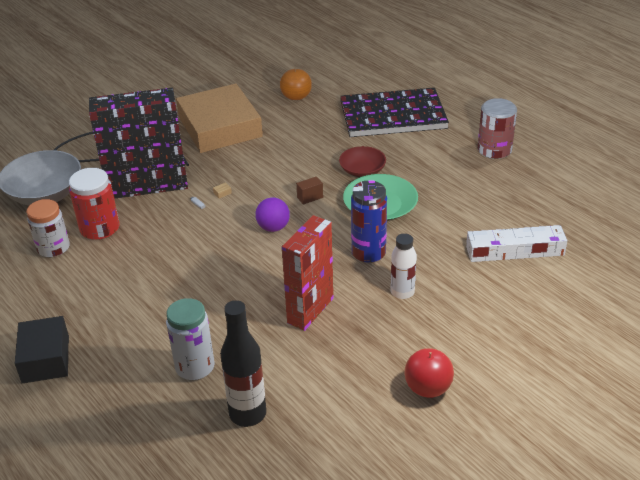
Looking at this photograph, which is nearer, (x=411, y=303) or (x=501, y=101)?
(x=411, y=303)

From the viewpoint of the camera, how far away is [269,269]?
5.644 feet

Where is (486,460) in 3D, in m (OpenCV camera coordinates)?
(0.249, 0.330, 1.380)

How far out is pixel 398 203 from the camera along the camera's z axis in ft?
6.085

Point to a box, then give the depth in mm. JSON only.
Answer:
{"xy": [139, 141], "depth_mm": 1824}

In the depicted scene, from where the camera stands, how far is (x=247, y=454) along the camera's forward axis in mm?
1401

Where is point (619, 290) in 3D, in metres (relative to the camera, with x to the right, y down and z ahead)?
(0.536, 0.090, 1.650)

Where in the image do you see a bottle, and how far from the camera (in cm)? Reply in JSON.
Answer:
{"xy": [242, 369], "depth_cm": 135.6}

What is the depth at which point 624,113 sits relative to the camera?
82.24 inches

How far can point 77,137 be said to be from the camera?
2073 mm

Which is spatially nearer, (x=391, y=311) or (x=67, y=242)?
(x=391, y=311)

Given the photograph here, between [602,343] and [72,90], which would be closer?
[602,343]

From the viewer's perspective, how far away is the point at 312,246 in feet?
4.955

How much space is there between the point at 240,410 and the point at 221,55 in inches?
46.92

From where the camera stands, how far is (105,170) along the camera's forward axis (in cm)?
185.2

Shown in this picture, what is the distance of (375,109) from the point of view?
2103 mm

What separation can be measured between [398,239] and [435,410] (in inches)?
11.97

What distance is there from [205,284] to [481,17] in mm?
1210

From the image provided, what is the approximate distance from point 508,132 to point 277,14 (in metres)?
0.870
